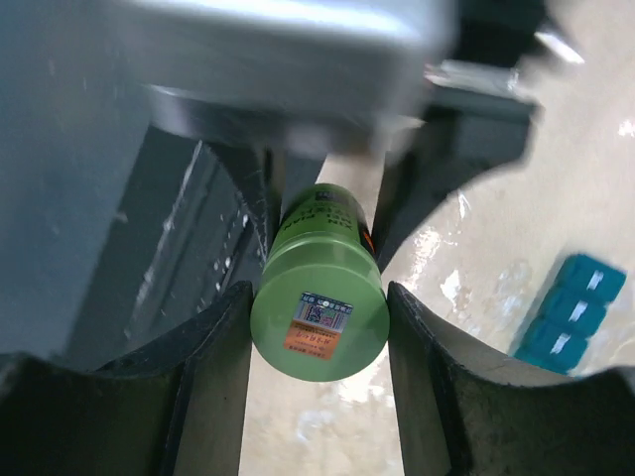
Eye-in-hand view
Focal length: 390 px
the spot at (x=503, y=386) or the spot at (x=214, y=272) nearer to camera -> the spot at (x=503, y=386)
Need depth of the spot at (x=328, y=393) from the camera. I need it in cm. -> 34.5 cm
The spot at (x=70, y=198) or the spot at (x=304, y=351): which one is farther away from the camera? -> the spot at (x=70, y=198)
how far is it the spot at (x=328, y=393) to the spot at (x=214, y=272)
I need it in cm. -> 14.7 cm
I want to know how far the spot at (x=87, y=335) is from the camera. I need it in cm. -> 35.5 cm
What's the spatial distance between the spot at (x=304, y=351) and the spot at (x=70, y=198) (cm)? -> 31.0 cm
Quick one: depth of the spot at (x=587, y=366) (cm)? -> 32.1 cm
